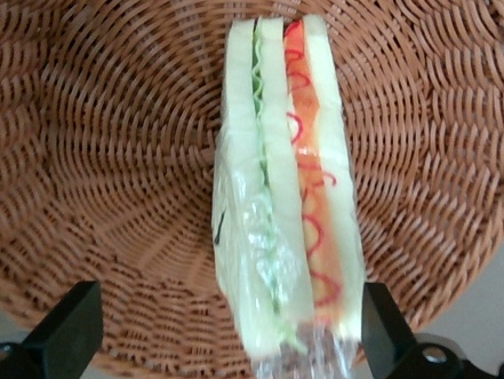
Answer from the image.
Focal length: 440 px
Q1. Would panning the wrist camera slightly right bring the basket seen at x=70, y=95 nearer the image centre?
A1. no

Q2. Suppose two grippers wait at opposite side edges of the image. Which one, right or left, has the shorter reach to the basket seen at x=70, y=95?
A2. left

